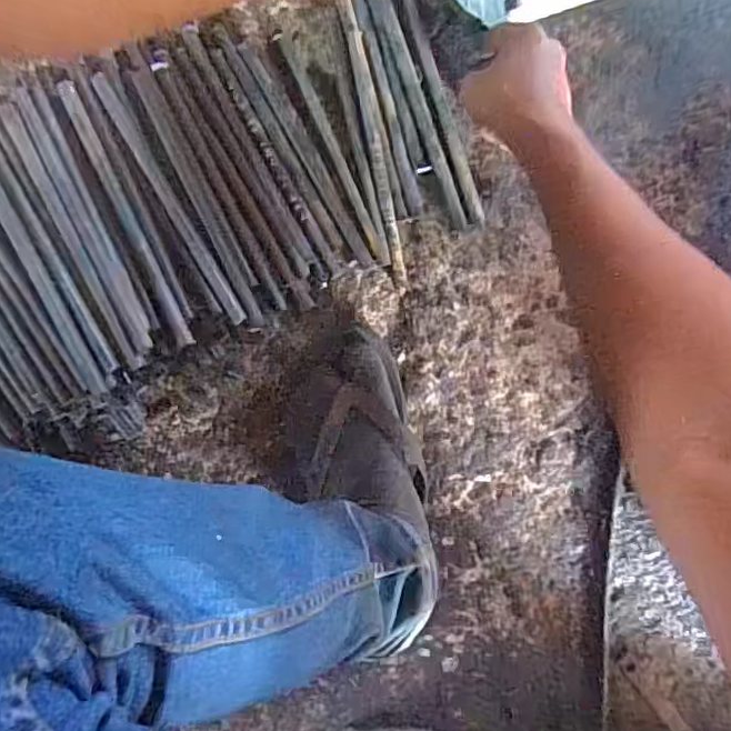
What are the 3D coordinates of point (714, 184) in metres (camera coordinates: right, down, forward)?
(0.298, -0.154, 0.535)

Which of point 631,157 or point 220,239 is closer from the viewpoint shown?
point 220,239

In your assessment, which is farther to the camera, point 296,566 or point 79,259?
point 79,259

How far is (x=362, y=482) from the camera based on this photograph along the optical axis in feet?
1.687

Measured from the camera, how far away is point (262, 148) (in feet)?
1.653

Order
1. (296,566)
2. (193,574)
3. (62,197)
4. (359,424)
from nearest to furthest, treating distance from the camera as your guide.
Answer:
(193,574) < (296,566) < (62,197) < (359,424)

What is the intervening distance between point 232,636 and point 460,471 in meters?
0.341

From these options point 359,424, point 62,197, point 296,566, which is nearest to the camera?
point 296,566

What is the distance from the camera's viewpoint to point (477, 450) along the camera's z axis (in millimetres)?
562

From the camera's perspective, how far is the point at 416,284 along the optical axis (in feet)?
1.803

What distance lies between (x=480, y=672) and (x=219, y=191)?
0.484 m

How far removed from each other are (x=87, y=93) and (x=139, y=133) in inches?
1.74

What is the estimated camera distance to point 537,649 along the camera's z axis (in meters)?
0.579

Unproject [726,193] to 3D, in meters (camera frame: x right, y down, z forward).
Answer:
(0.308, -0.147, 0.536)

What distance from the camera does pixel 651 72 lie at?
52.6 cm

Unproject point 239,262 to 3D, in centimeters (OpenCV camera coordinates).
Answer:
(-9.7, -7.9, 48.0)

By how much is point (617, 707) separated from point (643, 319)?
0.431 metres

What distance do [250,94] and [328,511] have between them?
0.336m

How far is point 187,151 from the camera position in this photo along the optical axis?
1.562 ft

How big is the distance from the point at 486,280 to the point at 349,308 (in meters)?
0.122

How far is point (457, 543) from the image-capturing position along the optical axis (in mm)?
574

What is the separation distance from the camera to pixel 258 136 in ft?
1.653

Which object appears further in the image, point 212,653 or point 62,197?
point 62,197
